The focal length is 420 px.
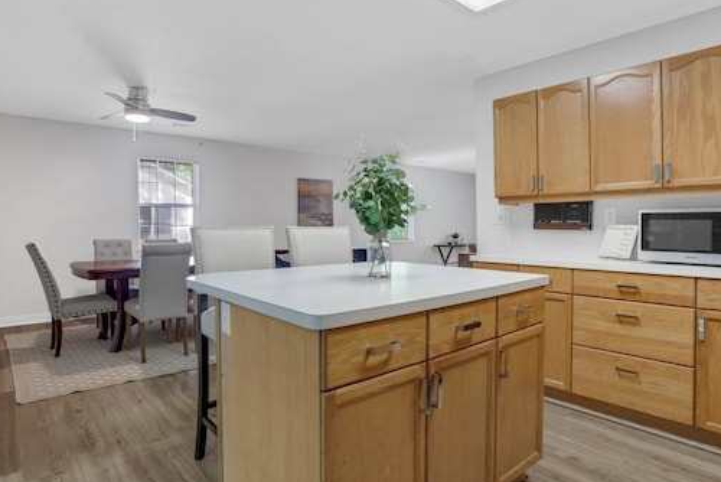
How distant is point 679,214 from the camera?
8.39ft

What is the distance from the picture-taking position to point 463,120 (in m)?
5.40

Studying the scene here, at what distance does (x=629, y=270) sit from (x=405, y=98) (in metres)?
2.72

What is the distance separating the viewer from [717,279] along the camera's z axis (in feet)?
7.34

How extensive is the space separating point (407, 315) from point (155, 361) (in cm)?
302

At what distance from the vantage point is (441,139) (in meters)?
6.51

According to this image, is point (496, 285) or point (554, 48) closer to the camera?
point (496, 285)

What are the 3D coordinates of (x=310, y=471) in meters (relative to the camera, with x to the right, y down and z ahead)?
(-0.13, 0.60, 1.11)

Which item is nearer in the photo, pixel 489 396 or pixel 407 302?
pixel 407 302

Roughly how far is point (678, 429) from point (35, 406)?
12.4ft

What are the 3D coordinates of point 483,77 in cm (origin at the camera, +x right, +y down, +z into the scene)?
(105, -141, 367)

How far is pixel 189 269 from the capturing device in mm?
4000

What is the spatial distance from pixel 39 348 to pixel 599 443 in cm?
454

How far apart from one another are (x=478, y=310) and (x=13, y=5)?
3.00m

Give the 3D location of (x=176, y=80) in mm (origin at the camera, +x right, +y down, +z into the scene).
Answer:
(-1636, -1428, 3599)

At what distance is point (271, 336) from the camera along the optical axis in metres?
1.23

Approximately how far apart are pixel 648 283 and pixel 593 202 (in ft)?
2.62

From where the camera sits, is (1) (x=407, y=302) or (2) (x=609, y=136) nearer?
(1) (x=407, y=302)

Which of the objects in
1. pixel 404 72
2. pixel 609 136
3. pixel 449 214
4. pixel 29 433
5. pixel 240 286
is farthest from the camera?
pixel 449 214

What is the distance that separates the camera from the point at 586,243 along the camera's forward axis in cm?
312

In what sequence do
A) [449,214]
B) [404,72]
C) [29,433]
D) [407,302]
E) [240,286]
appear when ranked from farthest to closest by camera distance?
[449,214], [404,72], [29,433], [240,286], [407,302]

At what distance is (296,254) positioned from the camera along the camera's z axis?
2551mm

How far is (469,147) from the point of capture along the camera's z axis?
23.6 feet
